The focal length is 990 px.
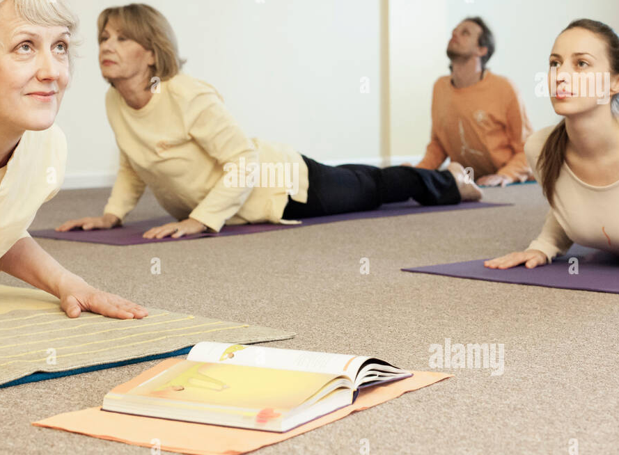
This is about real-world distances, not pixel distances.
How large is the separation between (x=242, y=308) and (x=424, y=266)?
69cm

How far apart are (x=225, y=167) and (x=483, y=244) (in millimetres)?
869

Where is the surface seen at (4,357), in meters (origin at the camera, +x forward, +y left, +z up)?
(1.52, 0.48, -0.20)

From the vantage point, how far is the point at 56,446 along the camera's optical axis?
116 cm

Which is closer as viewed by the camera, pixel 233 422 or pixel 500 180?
pixel 233 422

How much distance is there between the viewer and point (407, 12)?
6627mm

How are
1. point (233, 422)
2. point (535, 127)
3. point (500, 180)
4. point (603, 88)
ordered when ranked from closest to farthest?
point (233, 422)
point (603, 88)
point (500, 180)
point (535, 127)

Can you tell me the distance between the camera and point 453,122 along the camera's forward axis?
202 inches

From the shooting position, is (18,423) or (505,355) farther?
(505,355)

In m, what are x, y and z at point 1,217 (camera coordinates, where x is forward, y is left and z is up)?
(1.74, 0.55, 0.02)

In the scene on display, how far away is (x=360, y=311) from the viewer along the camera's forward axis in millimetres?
2017

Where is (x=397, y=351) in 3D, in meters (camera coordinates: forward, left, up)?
(1.66, -0.15, -0.21)

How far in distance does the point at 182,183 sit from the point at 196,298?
119 cm

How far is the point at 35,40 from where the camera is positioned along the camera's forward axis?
1579mm

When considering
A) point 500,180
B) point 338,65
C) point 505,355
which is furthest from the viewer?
point 338,65

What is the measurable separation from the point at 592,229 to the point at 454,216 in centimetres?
146

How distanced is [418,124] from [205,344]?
5432mm

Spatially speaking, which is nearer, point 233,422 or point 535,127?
point 233,422

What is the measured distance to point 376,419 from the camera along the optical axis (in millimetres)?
1271

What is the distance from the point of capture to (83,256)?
2.86 metres

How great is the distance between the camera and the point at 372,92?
6571 mm

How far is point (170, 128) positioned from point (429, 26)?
3.89 metres

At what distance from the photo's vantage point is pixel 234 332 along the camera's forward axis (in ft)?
5.74
